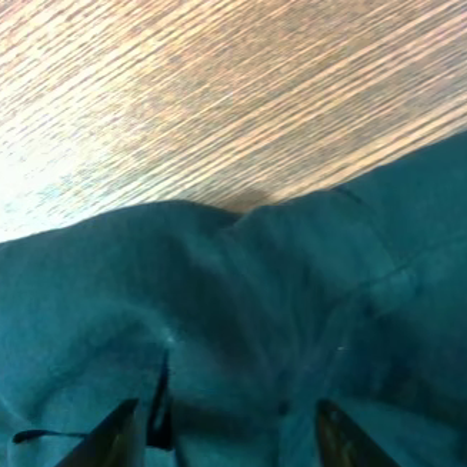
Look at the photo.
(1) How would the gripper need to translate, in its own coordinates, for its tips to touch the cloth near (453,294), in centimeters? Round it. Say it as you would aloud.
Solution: six centimetres right, one centimetre up and four centimetres forward
